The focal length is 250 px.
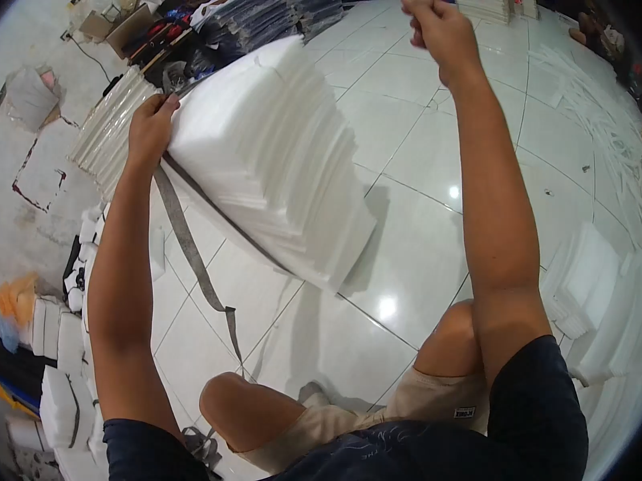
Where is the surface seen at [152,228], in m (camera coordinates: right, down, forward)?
(-0.916, -0.066, 1.119)

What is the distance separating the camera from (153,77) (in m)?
1.315

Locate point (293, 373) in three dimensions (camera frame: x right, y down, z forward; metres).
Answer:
(-0.079, 0.402, 0.666)

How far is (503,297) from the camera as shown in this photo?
0.646 feet

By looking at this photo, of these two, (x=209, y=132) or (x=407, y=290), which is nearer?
(x=209, y=132)

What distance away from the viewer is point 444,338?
268mm

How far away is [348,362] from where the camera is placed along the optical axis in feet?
2.031

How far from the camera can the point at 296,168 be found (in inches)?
13.47

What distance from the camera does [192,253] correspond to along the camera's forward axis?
0.445m

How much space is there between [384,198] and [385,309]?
344 mm

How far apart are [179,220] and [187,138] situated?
202 mm

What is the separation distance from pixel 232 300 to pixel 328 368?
1.361 ft

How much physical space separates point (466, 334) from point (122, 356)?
392 mm

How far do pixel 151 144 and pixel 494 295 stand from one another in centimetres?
43.6

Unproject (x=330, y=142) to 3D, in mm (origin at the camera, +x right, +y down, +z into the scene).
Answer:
(18, -172, 409)

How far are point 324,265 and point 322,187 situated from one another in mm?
186

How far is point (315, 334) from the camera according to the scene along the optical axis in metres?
0.681

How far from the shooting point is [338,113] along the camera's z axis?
43.2cm

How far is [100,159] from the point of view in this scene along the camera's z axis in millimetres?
963
